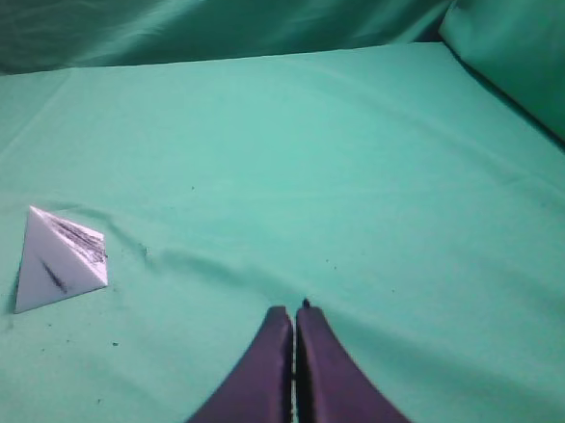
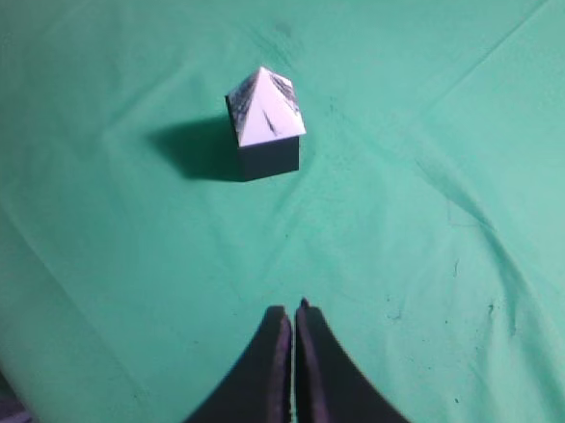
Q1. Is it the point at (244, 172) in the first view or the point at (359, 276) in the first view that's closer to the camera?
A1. point at (359, 276) in the first view

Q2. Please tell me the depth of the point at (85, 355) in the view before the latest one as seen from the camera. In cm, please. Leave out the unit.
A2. 29.2

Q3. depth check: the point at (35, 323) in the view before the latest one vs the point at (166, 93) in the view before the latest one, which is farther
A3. point at (166, 93) in the view before the latest one

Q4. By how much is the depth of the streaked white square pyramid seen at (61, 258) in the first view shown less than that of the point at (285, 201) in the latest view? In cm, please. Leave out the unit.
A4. 13.0

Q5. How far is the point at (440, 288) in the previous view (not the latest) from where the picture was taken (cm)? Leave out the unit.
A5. 31.6

